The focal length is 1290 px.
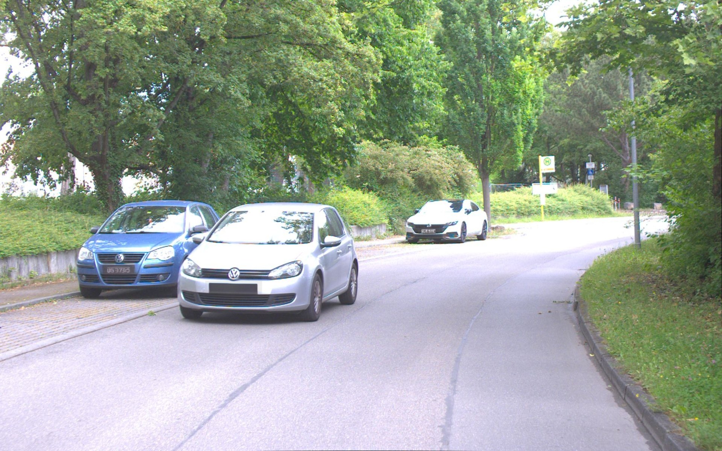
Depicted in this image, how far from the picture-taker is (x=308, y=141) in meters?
42.3

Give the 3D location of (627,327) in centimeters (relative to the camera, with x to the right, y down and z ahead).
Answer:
(287, 114, 1379)

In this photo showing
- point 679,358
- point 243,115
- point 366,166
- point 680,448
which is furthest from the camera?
point 366,166

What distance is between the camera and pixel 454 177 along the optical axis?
51.4 m

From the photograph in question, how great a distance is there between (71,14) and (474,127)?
23.6m

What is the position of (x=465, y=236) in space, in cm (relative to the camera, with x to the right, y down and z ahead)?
(339, 50, 4085)

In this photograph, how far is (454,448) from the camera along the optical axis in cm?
813

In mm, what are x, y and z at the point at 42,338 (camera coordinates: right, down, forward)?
(-3416, 1264, 13913)

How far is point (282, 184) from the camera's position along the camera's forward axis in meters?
43.2

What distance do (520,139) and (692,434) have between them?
39.3 meters

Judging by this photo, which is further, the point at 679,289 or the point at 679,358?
the point at 679,289

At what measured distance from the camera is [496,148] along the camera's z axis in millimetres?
47988

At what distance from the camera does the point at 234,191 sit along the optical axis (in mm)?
37874

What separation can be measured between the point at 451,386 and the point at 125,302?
8844 millimetres

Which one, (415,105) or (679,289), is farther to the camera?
(415,105)

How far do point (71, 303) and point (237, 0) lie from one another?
12342mm

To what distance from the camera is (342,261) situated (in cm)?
1707

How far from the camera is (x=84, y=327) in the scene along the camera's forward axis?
15.2 meters

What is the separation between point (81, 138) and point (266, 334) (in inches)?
577

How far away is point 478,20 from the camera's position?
154ft

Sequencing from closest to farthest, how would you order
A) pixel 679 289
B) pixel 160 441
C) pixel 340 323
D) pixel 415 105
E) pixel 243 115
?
pixel 160 441 < pixel 340 323 < pixel 679 289 < pixel 243 115 < pixel 415 105

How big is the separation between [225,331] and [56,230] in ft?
30.2
